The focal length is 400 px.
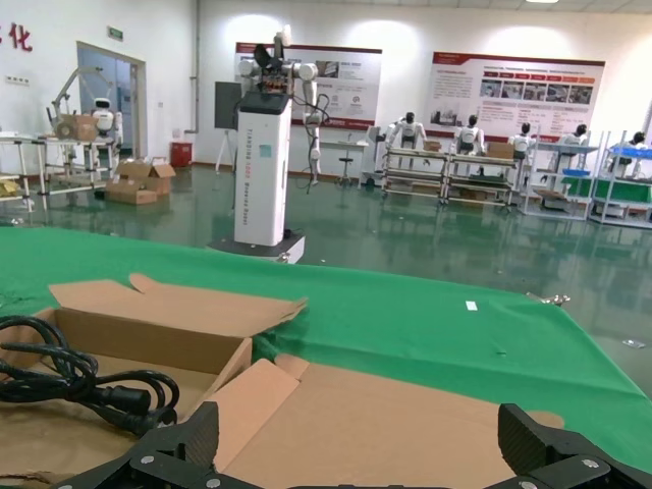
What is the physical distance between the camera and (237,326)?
0.49 metres

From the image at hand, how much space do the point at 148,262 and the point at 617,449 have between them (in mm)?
769

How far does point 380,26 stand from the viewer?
6042 millimetres

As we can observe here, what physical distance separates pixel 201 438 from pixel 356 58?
673.2 centimetres

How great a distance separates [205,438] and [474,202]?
618.4 cm

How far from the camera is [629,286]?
3.19 metres

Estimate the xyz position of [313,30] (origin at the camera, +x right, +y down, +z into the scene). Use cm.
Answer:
(-23.2, -337.8, 617.6)

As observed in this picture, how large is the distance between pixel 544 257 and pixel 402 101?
11.603 feet

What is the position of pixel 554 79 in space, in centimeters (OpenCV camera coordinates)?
(332.6, -245.3, 579.9)

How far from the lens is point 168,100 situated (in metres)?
6.49

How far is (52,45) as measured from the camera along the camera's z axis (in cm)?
477.4

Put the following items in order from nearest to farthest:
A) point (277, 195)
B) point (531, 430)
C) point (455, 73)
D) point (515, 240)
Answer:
point (531, 430)
point (277, 195)
point (515, 240)
point (455, 73)

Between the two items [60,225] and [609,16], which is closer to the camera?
[60,225]

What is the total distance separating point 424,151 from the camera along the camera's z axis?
576.0 cm

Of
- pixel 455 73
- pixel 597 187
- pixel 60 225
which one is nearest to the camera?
pixel 60 225

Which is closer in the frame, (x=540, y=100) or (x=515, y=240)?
(x=515, y=240)

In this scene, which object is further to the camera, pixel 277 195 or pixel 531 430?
pixel 277 195

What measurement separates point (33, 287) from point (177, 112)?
6836 millimetres

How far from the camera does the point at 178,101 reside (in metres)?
6.68

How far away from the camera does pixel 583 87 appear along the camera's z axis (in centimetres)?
573.4

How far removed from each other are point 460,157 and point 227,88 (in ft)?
12.52

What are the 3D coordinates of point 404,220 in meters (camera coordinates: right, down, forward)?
(0.911, -0.313, 4.752)

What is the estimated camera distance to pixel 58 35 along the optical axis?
481.1 cm
